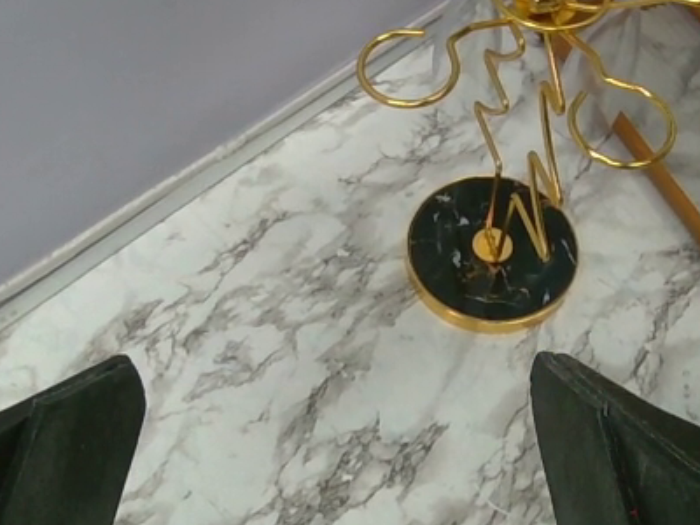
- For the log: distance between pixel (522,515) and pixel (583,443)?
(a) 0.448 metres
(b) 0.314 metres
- (a)
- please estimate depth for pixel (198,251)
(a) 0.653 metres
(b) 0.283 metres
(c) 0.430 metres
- (a)
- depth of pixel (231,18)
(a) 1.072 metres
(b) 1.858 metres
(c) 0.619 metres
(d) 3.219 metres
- (c)
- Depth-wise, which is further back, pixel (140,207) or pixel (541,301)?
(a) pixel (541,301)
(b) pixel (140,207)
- (b)
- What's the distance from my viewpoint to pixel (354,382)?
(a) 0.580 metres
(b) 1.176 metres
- (a)
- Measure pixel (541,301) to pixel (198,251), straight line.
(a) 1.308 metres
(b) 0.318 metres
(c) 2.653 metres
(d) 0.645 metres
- (b)
